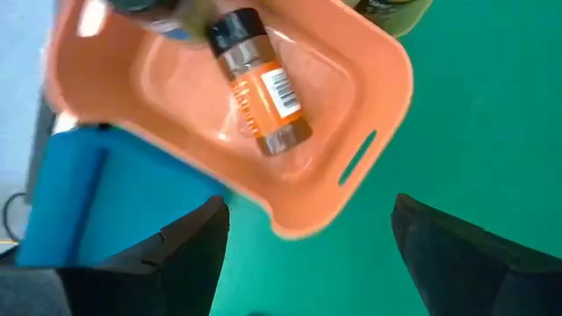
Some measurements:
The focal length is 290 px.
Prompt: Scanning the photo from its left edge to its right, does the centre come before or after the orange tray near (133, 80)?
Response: after

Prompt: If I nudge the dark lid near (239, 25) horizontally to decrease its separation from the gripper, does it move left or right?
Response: right

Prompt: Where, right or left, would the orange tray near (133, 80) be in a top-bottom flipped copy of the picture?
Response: left

